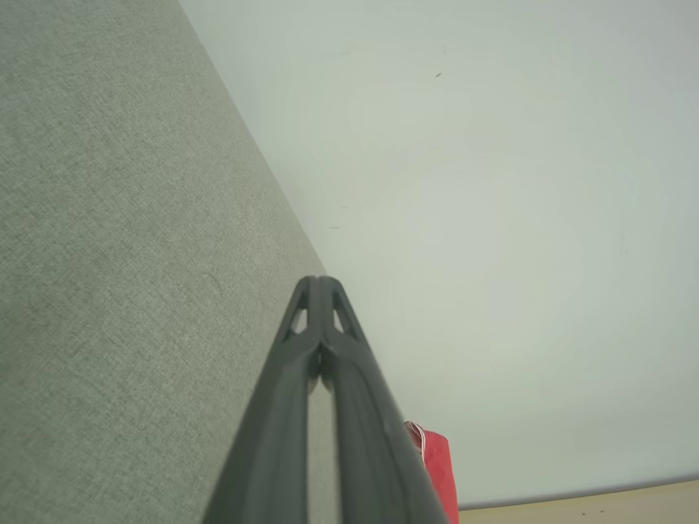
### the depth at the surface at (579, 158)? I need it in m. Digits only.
0.62

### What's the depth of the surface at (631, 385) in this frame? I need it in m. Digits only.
0.92

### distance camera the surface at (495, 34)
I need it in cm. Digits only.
52

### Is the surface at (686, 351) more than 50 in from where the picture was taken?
No.

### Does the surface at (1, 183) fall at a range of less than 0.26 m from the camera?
Yes.

